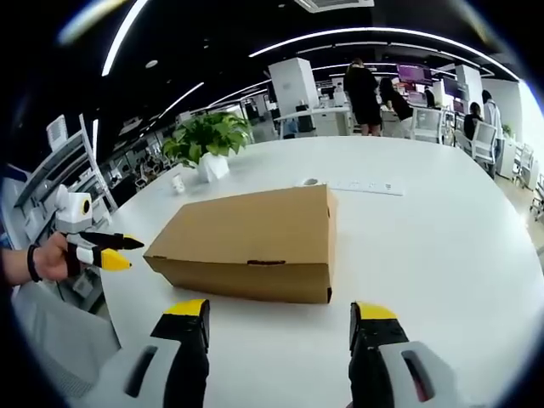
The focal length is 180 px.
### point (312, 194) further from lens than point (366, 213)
Nope.

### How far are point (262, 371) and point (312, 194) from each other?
About 0.243 m, straight-line.

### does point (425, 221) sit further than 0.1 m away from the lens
Yep.

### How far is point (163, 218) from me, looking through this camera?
Depth: 0.560 m.

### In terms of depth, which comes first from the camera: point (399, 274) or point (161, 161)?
The closer one is point (399, 274).

